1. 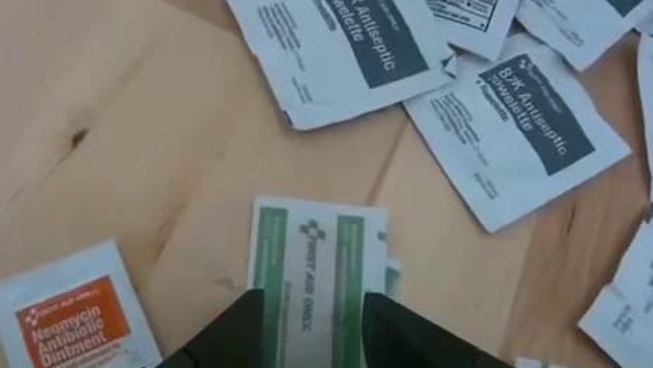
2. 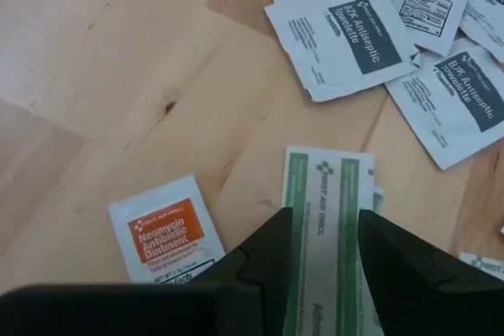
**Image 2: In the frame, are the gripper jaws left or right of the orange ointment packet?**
Right

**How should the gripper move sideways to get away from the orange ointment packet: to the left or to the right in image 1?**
Right

